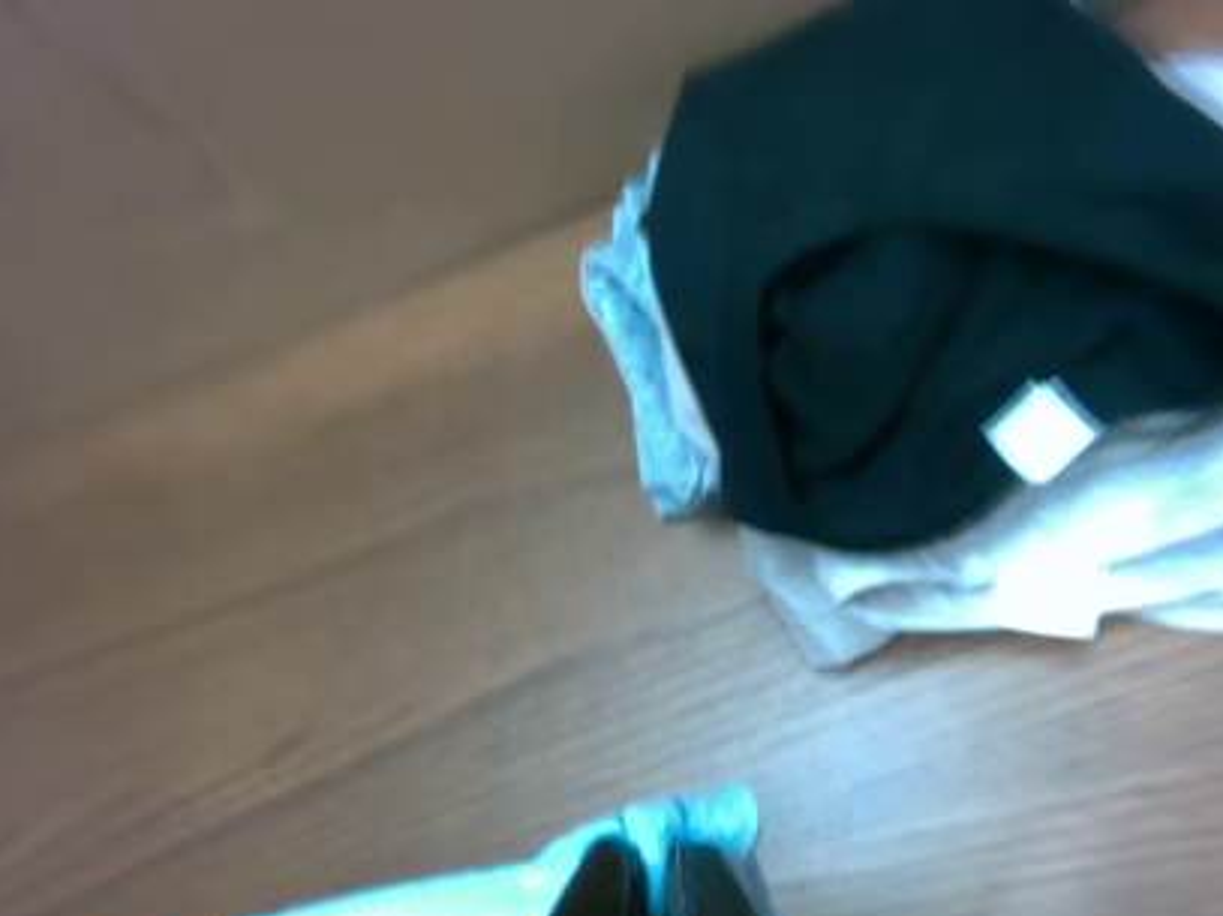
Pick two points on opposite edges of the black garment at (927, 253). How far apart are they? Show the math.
True span ≈ 19.9 cm
Endpoints: (685, 366), (1211, 122)
Apparent span = √((1211 - 685)² + (366 - 122)²) = 580 px
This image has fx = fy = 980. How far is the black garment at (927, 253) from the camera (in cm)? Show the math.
Distance = focal length · true span / apparent span = 980 · 19.9 / 580 = 33.6 cm
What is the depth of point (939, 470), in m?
0.356
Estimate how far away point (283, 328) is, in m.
0.602
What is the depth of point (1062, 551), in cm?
38.6
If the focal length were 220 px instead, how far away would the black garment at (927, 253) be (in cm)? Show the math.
Distance = focal length · true span / apparent span = 220 · 19.9 / 580 = 7.5 cm
